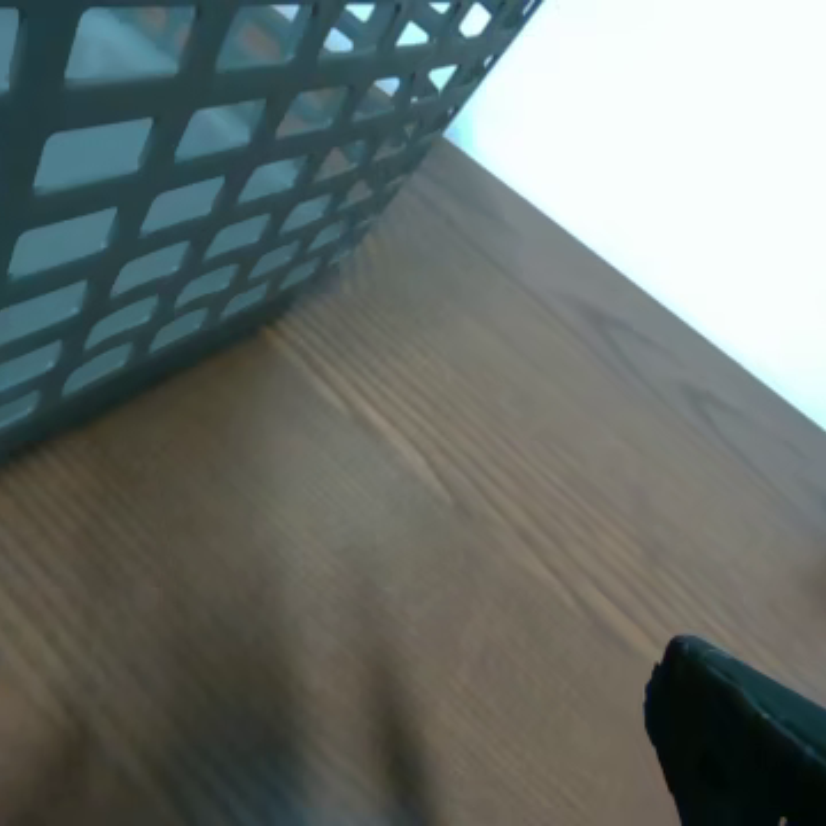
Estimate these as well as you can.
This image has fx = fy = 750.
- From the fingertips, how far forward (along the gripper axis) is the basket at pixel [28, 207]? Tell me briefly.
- Around 6.7cm forward.
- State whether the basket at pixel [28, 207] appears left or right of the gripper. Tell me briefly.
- My answer: left.
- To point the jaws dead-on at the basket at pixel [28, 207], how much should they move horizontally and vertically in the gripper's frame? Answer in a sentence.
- Shift 5.0cm left and 4.6cm up.
